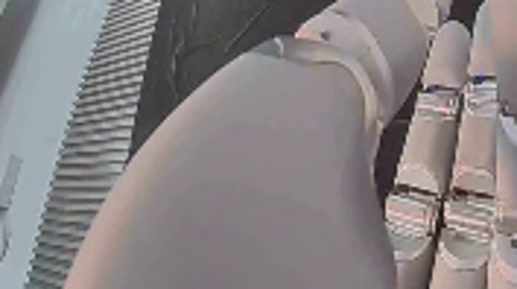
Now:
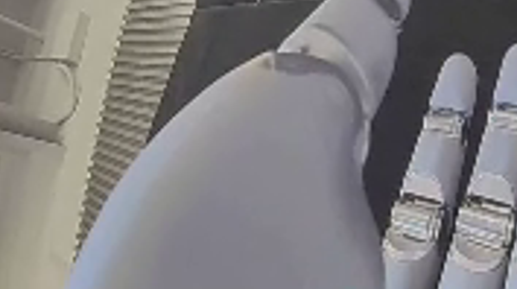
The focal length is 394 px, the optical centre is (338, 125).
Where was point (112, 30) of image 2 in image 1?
[44, 176]
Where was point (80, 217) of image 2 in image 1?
out of view
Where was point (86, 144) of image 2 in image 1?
out of view
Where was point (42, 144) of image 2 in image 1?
out of view
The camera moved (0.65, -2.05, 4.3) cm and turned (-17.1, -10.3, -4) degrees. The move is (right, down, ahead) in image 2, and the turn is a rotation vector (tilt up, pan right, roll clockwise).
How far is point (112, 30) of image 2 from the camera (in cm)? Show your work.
Match in image 1: (44, 176)
Lens distortion: too large to triangulate
Depth ≈ 125.3 cm
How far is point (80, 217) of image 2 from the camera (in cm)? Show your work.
Match in image 1: out of view, so can't triangulate
Depth ≈ 118.9 cm
